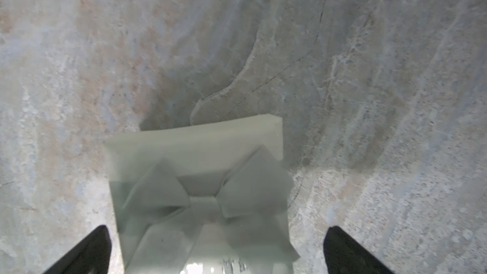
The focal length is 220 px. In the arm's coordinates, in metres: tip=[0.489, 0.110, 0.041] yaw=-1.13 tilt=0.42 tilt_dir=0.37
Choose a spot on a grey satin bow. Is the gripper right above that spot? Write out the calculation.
Grey satin bow: at (165, 218)
Where the gripper would land: (215, 239)
Gap right in the image: about -0.021 m
Gap up in the image: about 0.011 m
Image right, in the arm's axes = (cos(yaw), sin(yaw)) = (cos(-1.13), sin(-1.13)) = (0.427, -0.904)
Image up, in the arm's axes = (-sin(yaw), cos(yaw)) = (0.904, 0.427)
Move = gap right * image right + gap up * image up = -0.021 * (0.427, -0.904) + 0.011 * (0.904, 0.427) = (0.001, 0.024) m
Goal = tip + move = (0.489, 0.110) + (0.001, 0.024) = (0.490, 0.134) m
Distance to move = sqrt(0.001^2 + 0.024^2) = 0.024 m
Lined up (within 0.02 m)? 0.024 >= 0.02, so no
